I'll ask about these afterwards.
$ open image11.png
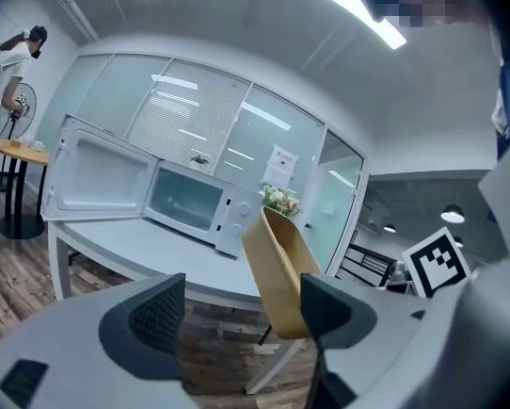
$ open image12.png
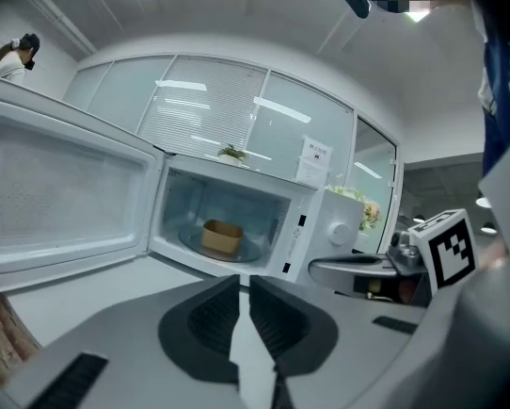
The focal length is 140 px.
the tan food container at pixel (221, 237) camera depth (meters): 0.34
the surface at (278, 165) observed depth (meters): 1.28
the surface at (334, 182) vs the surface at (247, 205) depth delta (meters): 0.81
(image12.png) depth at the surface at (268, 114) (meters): 1.25
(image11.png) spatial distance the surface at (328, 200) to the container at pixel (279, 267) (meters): 2.46
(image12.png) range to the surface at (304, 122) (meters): 1.30
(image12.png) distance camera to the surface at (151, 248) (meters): 0.28
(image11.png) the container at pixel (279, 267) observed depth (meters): 0.13
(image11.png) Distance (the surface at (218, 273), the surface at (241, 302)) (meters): 0.10
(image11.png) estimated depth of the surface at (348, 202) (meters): 2.08
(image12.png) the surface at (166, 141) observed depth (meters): 1.10
